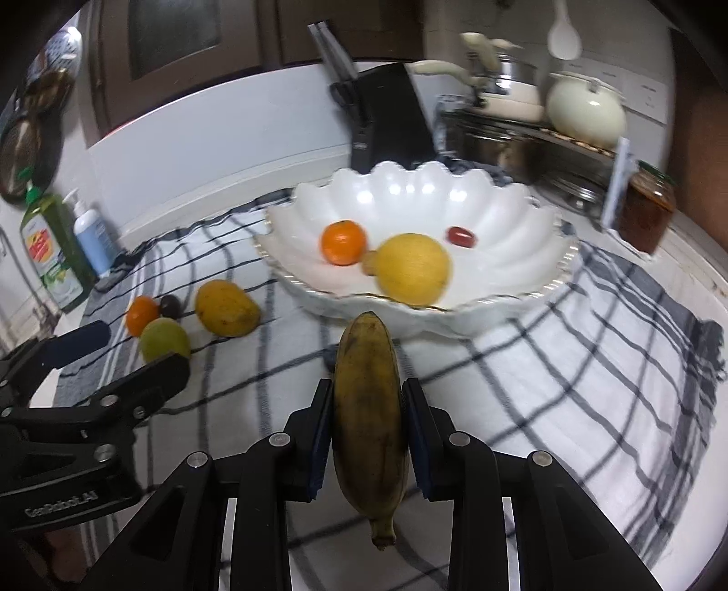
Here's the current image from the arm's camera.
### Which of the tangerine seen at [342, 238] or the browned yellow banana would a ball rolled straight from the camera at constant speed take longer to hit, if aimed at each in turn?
the tangerine

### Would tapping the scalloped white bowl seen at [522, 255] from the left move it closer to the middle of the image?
no

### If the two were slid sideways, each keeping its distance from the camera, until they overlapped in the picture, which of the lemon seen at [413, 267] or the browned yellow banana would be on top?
the browned yellow banana

